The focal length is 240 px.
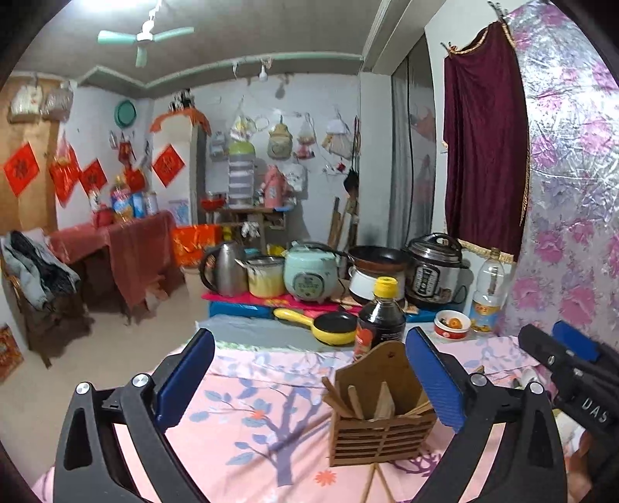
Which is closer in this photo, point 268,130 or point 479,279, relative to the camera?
point 479,279

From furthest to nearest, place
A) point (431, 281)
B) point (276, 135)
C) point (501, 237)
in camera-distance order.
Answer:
1. point (276, 135)
2. point (431, 281)
3. point (501, 237)

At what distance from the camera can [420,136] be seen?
6.405ft

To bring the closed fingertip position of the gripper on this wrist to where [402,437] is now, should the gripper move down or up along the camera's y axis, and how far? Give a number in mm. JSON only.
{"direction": "down", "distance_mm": 206}

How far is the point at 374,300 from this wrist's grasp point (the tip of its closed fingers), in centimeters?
22.7

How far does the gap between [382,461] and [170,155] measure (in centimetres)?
260.6

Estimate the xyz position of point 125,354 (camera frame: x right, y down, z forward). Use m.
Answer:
(-1.178, 0.577, 1.095)

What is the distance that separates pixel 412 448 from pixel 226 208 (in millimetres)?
2116

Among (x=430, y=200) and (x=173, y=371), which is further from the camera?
(x=430, y=200)

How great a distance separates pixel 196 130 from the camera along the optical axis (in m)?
1.894

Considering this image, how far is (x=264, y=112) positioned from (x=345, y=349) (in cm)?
237.3

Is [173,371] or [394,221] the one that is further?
[394,221]

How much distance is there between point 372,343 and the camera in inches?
12.41

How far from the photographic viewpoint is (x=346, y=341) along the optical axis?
627 millimetres

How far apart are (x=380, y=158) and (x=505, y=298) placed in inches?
70.65

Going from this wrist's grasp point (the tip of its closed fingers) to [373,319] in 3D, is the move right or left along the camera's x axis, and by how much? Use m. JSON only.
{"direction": "right", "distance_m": 0.089}

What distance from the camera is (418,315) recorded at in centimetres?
84.1

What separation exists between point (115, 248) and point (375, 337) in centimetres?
157.3

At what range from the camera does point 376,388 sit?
0.295m

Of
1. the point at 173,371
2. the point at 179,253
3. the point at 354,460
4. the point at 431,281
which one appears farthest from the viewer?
the point at 179,253

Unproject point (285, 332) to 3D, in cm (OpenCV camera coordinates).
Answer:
(-7.8, 21.4, 72.1)

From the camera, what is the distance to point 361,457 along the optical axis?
257 millimetres

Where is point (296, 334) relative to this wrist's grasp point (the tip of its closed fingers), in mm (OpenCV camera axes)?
(-43, 181, 573)

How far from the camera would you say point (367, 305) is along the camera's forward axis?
34.4cm

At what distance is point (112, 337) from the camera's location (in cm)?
120.3

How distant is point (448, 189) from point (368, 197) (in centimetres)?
124.5

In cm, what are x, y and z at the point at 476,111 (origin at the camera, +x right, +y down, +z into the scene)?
(70.4, -64.5, 66.7)
